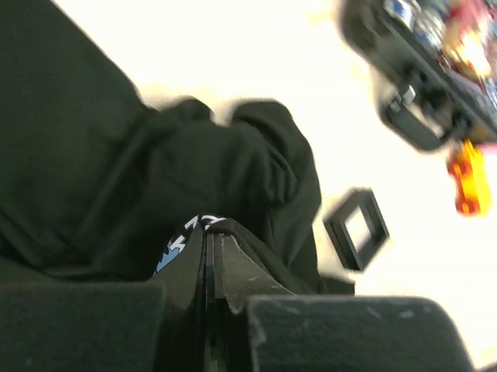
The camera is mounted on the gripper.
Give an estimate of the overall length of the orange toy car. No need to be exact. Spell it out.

Eleven centimetres.

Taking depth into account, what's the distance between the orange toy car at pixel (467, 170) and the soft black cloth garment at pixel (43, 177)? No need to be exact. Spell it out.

Fifty-seven centimetres.

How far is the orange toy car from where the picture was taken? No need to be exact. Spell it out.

Fifty centimetres.

